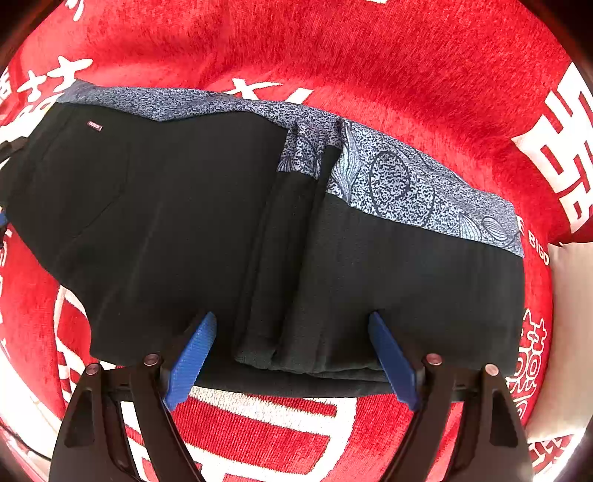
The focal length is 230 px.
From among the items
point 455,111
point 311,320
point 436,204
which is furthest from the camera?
point 455,111

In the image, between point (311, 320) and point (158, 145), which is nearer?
point (311, 320)

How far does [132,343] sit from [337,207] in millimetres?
139

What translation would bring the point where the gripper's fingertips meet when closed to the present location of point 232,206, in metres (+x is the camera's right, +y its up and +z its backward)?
(-0.037, 0.063, 0.000)

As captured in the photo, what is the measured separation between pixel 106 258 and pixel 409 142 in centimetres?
27.3

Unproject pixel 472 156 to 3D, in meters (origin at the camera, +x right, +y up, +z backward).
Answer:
(0.221, 0.117, -0.200)

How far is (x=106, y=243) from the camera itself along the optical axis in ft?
0.386

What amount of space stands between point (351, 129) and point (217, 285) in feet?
0.392

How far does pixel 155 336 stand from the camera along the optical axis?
0.104 metres

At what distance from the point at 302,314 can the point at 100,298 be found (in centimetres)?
12.8

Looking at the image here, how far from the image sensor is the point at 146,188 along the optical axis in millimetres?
130

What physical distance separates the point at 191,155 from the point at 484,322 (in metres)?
0.236

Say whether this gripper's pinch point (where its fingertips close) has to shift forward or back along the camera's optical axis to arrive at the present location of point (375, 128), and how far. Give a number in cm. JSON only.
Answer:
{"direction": "forward", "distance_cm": 5.6}

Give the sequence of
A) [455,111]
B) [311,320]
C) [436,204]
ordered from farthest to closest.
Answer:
[455,111] → [436,204] → [311,320]

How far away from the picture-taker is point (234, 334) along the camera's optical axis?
0.107 metres

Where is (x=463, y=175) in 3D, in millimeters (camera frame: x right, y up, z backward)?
(185, 83, -188)

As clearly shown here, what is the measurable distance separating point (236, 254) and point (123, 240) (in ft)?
0.261

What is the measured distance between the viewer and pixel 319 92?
19.1cm

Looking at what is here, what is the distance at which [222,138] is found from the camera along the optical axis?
5.56 inches

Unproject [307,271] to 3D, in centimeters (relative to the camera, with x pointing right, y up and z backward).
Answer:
(0.7, -0.9, -10.6)

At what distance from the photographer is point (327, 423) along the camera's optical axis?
0.364 feet

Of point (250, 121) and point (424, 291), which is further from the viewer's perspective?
point (250, 121)

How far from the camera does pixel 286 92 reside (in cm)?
18.8

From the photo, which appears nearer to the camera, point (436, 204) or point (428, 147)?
point (436, 204)

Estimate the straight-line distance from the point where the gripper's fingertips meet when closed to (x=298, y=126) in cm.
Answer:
11.7

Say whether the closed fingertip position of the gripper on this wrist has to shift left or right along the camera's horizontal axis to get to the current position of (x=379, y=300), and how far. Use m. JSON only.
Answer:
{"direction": "right", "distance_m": 0.045}

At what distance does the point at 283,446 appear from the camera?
0.347 feet
